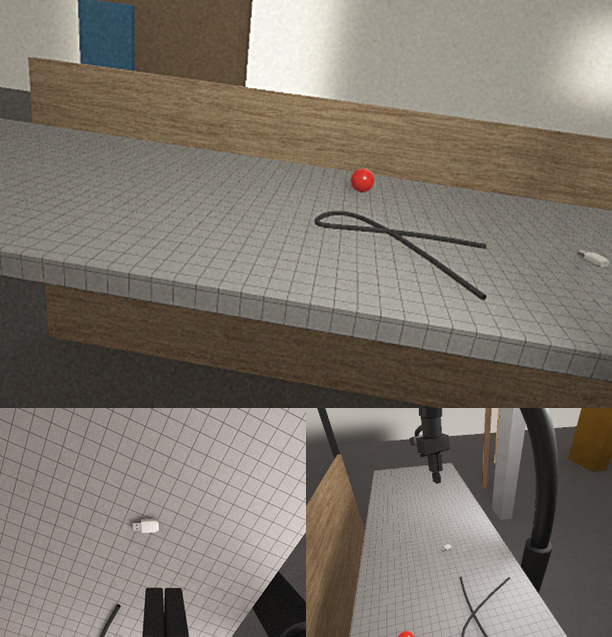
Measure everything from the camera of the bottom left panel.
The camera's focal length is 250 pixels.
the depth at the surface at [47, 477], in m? 0.329
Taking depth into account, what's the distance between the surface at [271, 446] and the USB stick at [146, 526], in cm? 18.8
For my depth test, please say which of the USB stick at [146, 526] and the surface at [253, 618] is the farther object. surface at [253, 618]
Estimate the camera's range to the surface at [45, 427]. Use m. 0.308
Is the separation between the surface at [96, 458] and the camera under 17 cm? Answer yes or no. No
